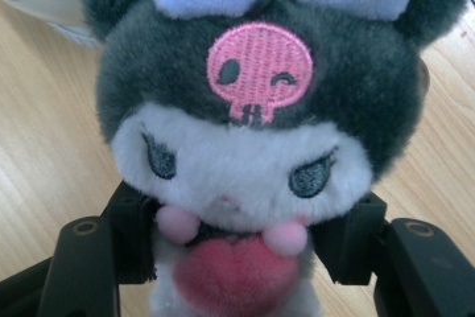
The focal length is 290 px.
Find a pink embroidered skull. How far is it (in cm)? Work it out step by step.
Location: (259, 60)
Edges: (223, 97), (297, 37)
Apparent size = √((297 - 223)² + (97 - 37)²) = 95 px
True size ≈ 1.9 cm
Depth = focal length × true size / apparent size = 290 × 1.9 / 95 = 5.8 cm
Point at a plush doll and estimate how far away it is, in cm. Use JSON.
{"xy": [260, 97], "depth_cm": 6.0}
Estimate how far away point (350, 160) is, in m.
0.066
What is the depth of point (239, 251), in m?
0.073
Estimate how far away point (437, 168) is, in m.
0.225
